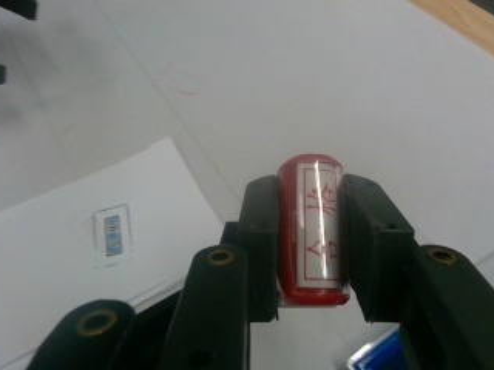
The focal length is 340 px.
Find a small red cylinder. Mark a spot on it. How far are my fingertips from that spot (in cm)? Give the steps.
Where the fingertips would meet: at (306, 210), depth ≈ 11.2 cm
Small red cylinder: at (314, 287), depth ≈ 8.9 cm
Ahead = object depth - fingertip depth = 8.9 - 11.2 = -2.3 cm
Right of the fingertips ≈ 0.0 cm
Down from the fingertips ≈ 1.9 cm
Straight-line distance = √(ahead² + right² + down²) = √((-2.3)² + 0.0² + 1.9²) = 3.0 cm
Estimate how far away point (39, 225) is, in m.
0.228
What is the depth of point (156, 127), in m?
0.277
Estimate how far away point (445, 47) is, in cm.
33.9
